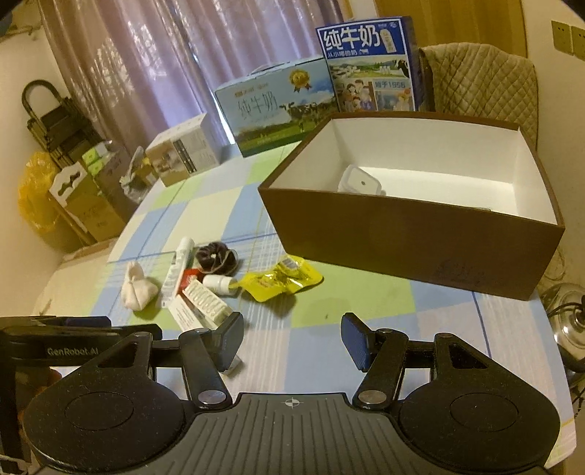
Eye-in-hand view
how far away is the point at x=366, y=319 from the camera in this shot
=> 11.7 inches
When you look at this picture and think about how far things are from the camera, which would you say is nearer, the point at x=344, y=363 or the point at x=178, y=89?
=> the point at x=344, y=363
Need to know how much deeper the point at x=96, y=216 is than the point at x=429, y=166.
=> 28.3 inches
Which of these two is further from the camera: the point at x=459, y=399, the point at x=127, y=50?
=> the point at x=127, y=50
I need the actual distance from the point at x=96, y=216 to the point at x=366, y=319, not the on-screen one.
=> 55.3 inches
